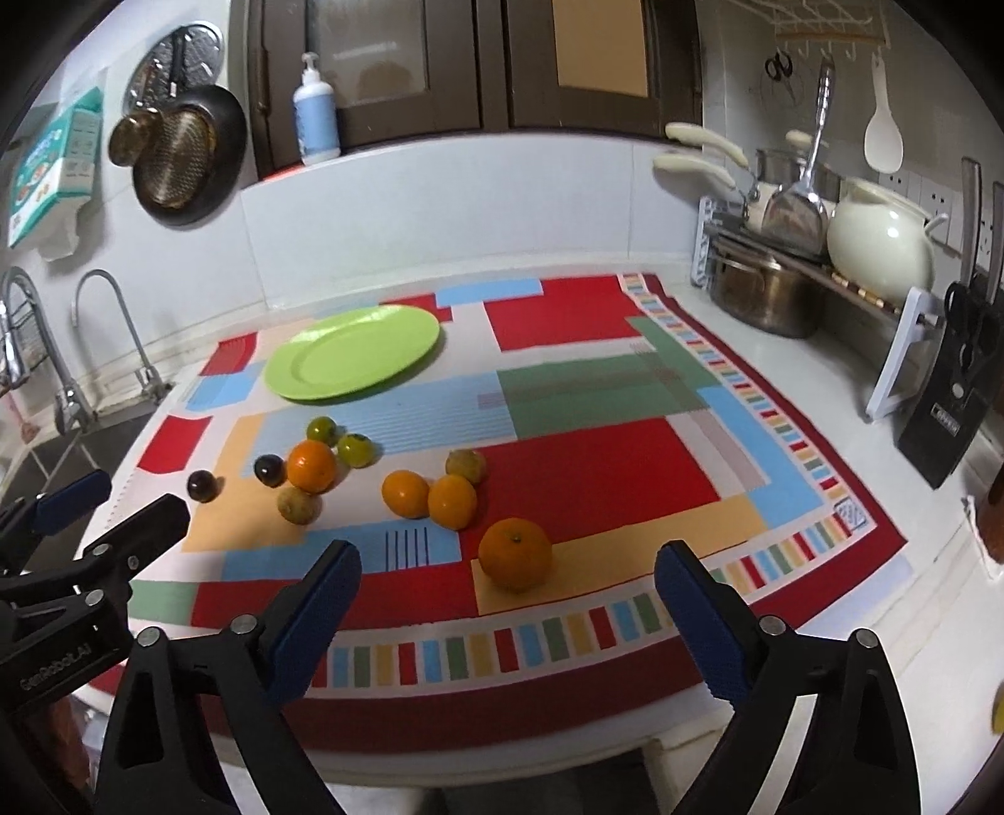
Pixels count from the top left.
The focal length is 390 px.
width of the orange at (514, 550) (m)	0.041
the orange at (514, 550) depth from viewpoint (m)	0.196
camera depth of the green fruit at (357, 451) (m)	0.279
